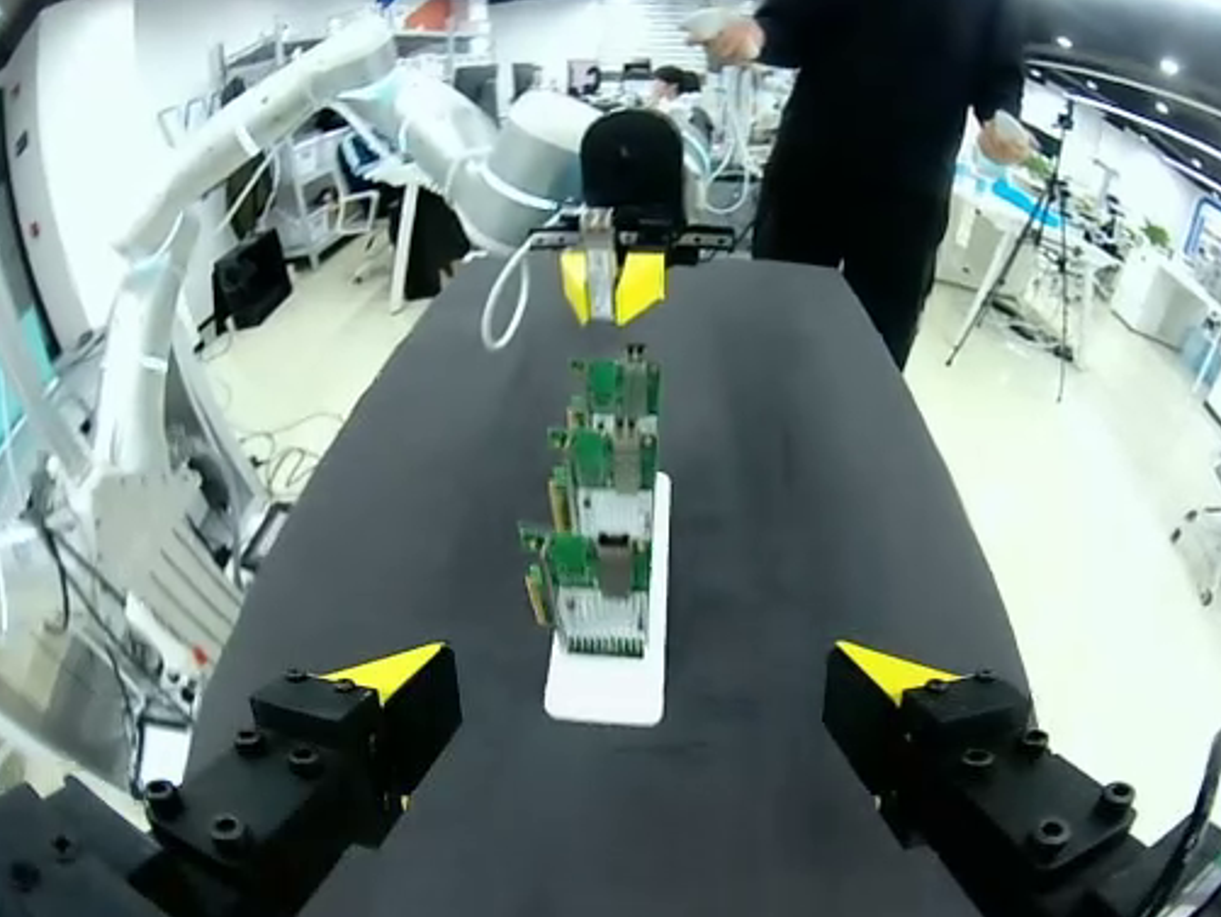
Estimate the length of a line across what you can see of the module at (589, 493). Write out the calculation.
True size ~ 19.5 cm
Edges: (580, 653), (598, 359)
Size in pixels = sqrt((598 - 580)**2 + (653 - 359)**2) = 295 px
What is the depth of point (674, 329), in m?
0.66
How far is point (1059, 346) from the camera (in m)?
2.35
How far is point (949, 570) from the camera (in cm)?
39.5
